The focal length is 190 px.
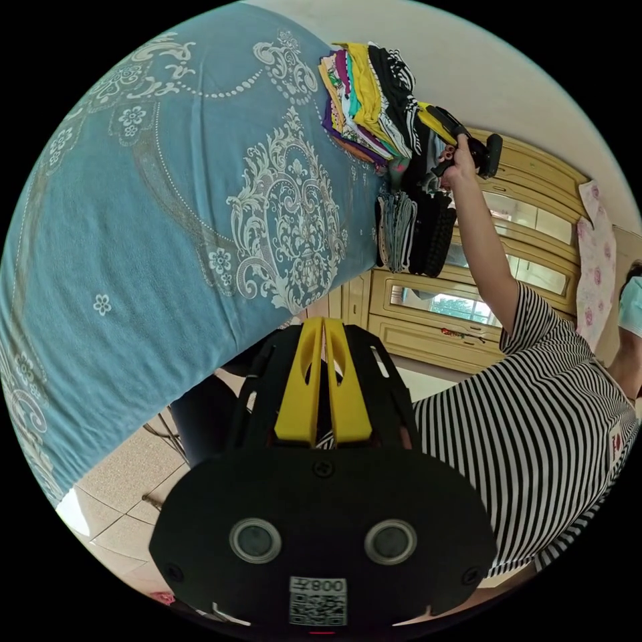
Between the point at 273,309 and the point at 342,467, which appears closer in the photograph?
the point at 342,467

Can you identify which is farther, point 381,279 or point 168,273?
point 381,279

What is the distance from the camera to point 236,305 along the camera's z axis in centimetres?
32.7

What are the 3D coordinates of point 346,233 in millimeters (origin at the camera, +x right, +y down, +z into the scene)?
(86, -360, 662)

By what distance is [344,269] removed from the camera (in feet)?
2.300

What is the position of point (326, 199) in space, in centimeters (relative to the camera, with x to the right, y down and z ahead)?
(0.8, -39.4, 50.2)

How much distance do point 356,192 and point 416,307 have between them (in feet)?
4.344

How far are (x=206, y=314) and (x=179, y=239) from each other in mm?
128

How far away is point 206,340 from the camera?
0.926ft

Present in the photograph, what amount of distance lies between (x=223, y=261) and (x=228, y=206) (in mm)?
100

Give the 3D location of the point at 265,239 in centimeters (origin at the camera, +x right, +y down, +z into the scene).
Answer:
(-11.9, -18.3, 35.6)

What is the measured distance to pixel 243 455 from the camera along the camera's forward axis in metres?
0.049

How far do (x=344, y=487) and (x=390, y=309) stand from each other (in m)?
1.899

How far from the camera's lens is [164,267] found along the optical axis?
0.204 meters

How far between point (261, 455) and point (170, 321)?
277mm

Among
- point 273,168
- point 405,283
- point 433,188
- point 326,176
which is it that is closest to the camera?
point 273,168

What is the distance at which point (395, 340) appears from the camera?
76.68 inches

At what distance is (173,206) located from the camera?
186mm

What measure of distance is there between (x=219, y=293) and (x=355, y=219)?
25.93 inches

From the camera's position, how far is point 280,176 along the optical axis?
336 mm

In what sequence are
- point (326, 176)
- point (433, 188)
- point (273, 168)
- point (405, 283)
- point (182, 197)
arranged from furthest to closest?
point (405, 283), point (433, 188), point (326, 176), point (273, 168), point (182, 197)

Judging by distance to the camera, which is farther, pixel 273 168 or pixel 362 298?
pixel 362 298

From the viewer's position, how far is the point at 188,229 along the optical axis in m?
0.220
